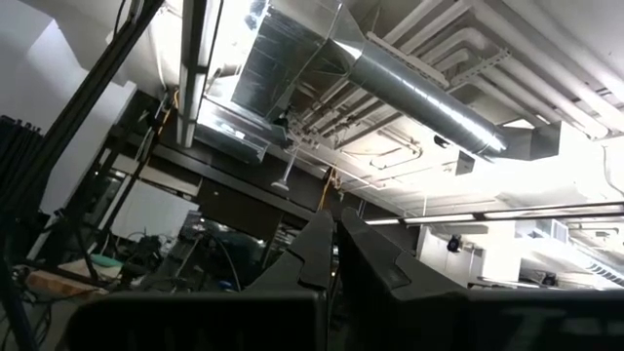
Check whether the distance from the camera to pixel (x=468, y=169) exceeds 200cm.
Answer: yes
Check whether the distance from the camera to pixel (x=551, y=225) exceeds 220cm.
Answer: yes
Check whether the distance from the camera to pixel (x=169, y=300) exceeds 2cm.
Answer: yes
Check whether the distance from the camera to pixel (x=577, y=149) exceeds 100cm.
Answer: yes
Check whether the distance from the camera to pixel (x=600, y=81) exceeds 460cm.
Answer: no
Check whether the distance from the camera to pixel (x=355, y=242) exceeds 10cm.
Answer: no
